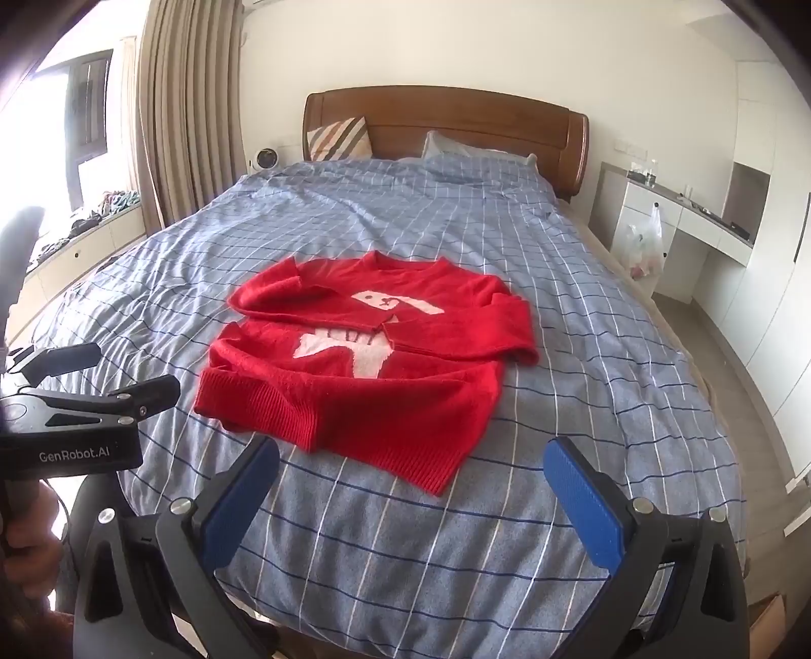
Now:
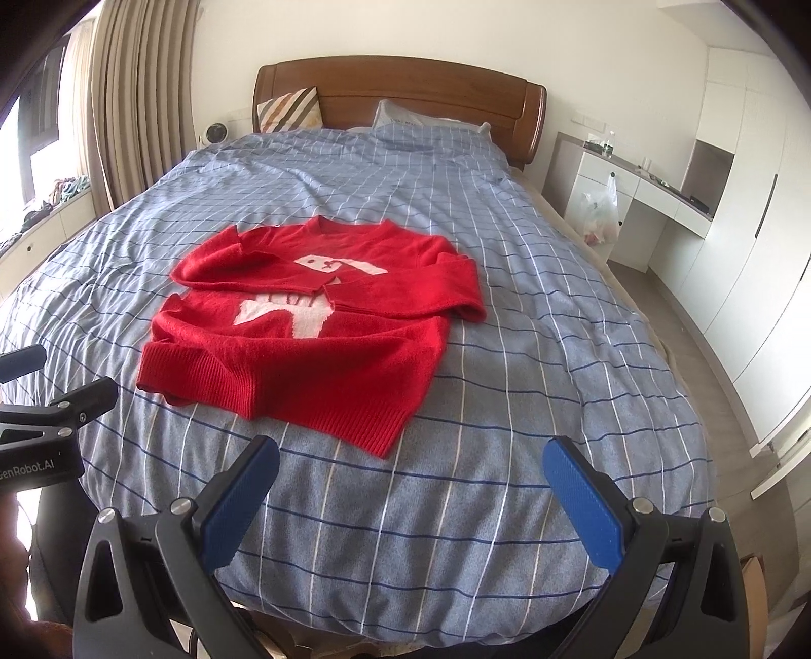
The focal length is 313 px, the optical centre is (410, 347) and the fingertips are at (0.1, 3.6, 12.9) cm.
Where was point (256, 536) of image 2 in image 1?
[304, 560]
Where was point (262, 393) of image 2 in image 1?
[322, 427]
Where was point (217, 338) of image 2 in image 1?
[280, 372]
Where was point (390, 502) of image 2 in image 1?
[440, 536]
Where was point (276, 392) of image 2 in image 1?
[335, 427]
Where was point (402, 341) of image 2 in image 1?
[460, 384]
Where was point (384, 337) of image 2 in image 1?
[444, 380]
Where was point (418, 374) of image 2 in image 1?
[475, 417]
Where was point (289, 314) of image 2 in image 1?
[349, 351]
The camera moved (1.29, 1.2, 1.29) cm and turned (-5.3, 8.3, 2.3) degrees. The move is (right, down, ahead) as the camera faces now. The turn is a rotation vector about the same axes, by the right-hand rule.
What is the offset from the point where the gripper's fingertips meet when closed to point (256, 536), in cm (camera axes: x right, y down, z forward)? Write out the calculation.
Match in image 1: (304, 560)
Lens distortion: too large to triangulate
Estimated depth ~ 20.6 cm
Right of the camera ~ -13.0 cm
Down from the camera ~ 16.0 cm
From the fingertips = (right, down, depth) - fingertips = (-13.0, 16.0, 20.6) - (0.1, 3.6, 12.9) = (-13.1, 12.4, 7.7) cm
Between the fingers? no
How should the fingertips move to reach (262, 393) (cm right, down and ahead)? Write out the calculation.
Match in image 1: (322, 427)
Lens distortion: too large to triangulate
Estimated depth ~ 23.6 cm
Right of the camera ~ -12.2 cm
Down from the camera ~ 3.7 cm
From the fingertips = (right, down, depth) - fingertips = (-12.2, 3.7, 23.6) - (0.1, 3.6, 12.9) = (-12.3, 0.1, 10.7) cm
Between the fingers? no
